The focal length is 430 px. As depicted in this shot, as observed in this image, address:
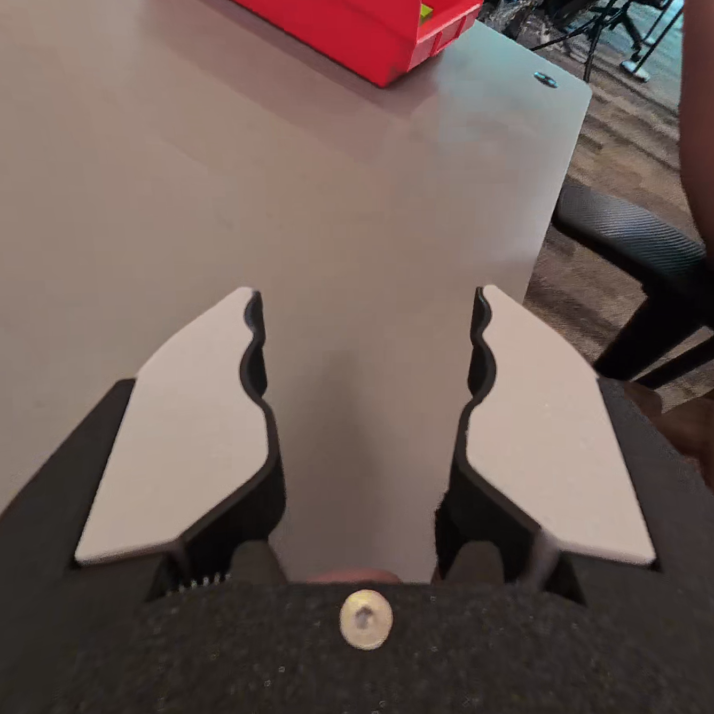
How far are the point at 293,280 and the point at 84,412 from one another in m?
0.115

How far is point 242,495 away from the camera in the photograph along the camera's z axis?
6.9cm

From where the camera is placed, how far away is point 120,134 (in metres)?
0.258

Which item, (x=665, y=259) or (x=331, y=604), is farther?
(x=665, y=259)

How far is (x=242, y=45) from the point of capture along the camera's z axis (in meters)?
0.352

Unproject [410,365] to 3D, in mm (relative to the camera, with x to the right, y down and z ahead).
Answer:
(30, 3, 233)

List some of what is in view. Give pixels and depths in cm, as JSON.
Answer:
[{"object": "chair", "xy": [665, 268], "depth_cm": 35.3}, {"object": "grey table", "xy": [82, 169], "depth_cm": 23.6}]

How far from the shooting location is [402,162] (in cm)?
33.1

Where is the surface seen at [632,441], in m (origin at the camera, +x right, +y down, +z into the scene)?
(0.049, 0.014, 0.075)

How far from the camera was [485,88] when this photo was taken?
0.453 m

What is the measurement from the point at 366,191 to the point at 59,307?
199mm

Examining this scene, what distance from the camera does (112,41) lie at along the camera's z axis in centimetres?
30.2

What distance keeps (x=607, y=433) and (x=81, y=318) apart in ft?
0.677

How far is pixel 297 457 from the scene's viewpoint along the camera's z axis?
0.191 meters

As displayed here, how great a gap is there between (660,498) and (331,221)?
24.1 cm

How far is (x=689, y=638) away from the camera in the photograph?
0.053 metres

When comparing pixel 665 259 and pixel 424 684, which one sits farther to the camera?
pixel 665 259
